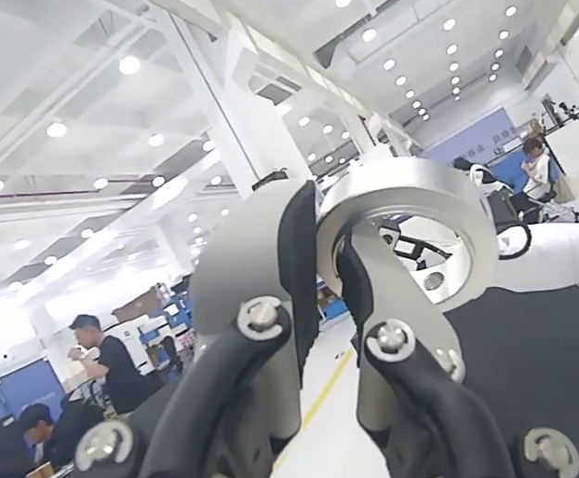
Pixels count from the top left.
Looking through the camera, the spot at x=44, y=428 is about 10.8 feet away.
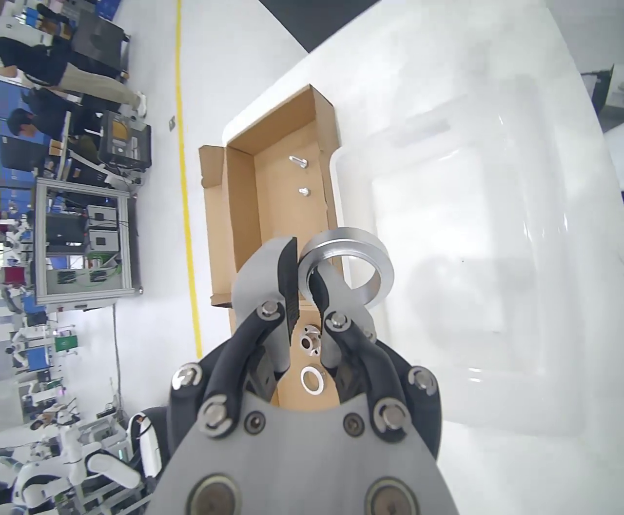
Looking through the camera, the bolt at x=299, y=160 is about 1.3 feet away.
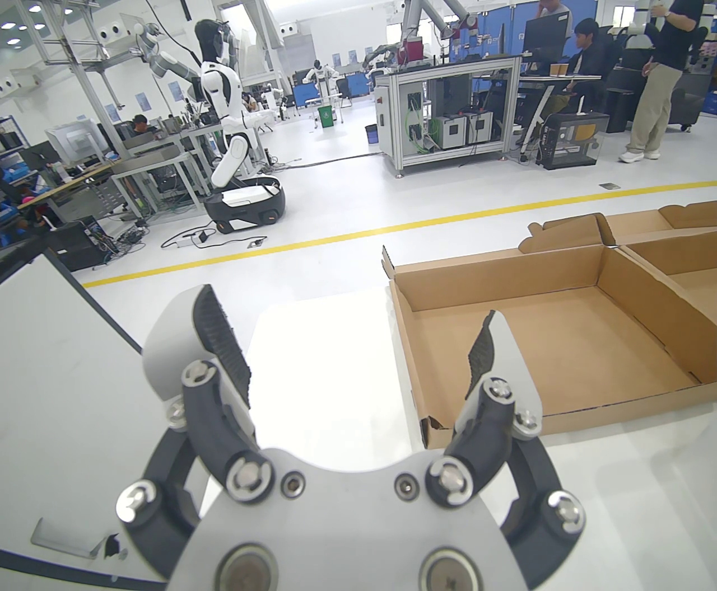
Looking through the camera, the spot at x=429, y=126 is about 9.4 feet away.
